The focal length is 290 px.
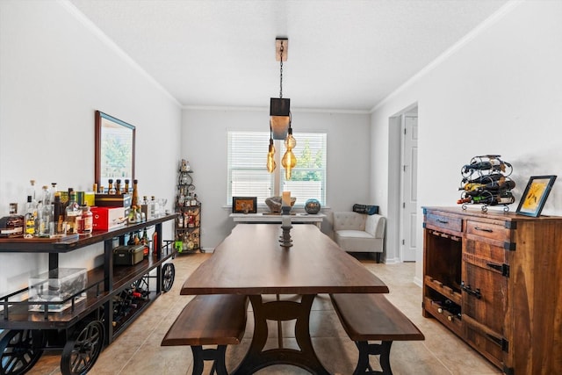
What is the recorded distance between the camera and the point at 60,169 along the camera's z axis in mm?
2281

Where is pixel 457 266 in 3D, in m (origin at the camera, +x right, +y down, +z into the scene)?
(1.70, 0.76, 2.77)

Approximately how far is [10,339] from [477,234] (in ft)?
10.5

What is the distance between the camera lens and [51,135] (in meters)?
2.19

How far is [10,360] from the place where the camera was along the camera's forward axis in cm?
184

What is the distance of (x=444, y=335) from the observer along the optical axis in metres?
2.44

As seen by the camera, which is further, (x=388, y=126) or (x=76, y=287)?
(x=388, y=126)

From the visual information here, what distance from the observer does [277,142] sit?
5449 millimetres

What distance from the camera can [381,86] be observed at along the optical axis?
13.8 feet

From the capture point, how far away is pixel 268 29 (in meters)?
2.69

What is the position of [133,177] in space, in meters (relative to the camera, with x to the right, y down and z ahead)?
(-1.78, -0.12, 3.49)

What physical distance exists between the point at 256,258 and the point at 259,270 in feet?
0.92

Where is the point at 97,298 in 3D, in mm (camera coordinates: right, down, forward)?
(-1277, 772, 2012)

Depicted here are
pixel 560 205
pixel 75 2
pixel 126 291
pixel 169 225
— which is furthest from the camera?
pixel 169 225

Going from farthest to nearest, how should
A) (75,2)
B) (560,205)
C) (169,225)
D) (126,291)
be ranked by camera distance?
1. (169,225)
2. (126,291)
3. (75,2)
4. (560,205)

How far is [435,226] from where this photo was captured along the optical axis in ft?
8.73

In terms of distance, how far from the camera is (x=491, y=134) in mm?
2537

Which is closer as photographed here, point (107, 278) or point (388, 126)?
point (107, 278)

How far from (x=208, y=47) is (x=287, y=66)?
0.95 metres

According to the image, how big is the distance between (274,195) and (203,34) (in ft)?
10.4

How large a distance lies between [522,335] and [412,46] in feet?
8.74

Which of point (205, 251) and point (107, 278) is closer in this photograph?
point (107, 278)

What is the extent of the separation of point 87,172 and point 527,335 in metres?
3.55
